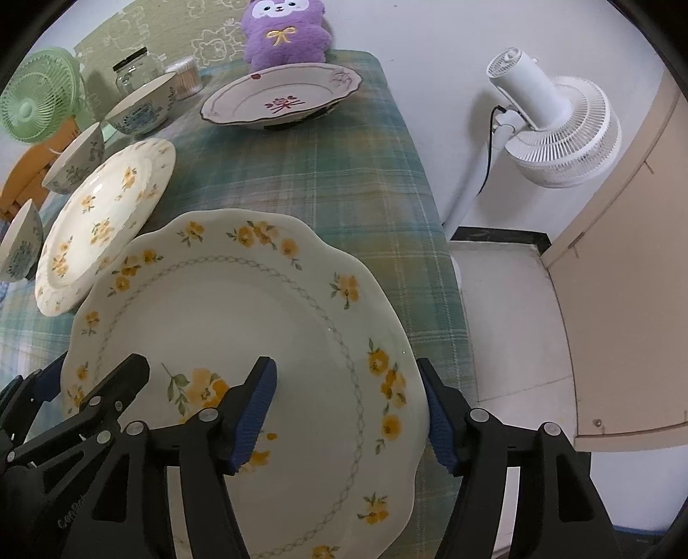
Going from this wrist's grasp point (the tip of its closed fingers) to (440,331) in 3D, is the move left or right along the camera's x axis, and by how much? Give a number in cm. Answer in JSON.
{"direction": "right", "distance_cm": 5.2}

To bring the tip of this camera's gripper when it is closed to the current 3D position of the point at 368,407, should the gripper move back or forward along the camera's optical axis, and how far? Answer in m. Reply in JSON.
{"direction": "back", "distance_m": 0.027}

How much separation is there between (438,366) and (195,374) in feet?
0.427

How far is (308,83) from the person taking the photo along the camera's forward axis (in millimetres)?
247

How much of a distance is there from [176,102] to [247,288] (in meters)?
0.443

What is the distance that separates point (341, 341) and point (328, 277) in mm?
29

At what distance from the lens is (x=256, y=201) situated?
0.177m

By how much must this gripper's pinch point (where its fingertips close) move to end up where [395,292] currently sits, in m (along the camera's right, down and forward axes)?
(0.028, -0.038, 0.015)

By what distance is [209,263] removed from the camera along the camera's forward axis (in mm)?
137

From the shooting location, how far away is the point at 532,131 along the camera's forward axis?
32.7 cm

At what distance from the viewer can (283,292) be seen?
0.130 m

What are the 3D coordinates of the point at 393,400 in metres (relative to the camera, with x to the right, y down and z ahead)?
(0.019, 0.041, 0.094)

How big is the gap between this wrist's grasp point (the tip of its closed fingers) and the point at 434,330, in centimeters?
5.2

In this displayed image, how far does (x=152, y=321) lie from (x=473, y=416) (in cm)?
17.0

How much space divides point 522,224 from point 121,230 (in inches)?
46.82

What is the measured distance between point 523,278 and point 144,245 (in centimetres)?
120.8

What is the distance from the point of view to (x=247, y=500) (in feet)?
0.317

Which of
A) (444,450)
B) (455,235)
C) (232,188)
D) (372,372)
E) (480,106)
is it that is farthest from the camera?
(455,235)

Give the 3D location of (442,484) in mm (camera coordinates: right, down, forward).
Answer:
(51, 97, 102)

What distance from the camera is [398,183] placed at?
0.180 m

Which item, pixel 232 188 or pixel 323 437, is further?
pixel 232 188

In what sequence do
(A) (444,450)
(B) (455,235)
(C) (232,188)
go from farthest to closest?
(B) (455,235) > (C) (232,188) > (A) (444,450)

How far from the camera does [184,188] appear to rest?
191 mm

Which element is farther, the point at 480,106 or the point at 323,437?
the point at 480,106

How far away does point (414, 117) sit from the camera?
1.663 feet

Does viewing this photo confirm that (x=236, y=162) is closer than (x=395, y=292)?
No

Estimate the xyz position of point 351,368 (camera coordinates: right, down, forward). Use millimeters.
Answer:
(4, 32, 111)
